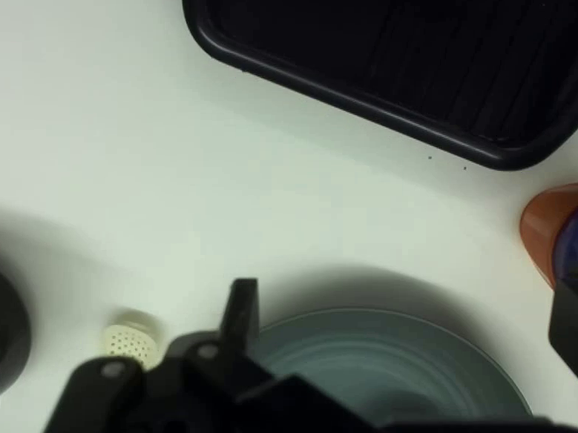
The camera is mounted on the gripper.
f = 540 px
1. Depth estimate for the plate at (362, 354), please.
0.368m
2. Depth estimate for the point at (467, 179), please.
0.351m
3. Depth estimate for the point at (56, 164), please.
0.365m
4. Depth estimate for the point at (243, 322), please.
0.130m
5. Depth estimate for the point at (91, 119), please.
0.358m
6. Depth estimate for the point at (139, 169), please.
0.362m
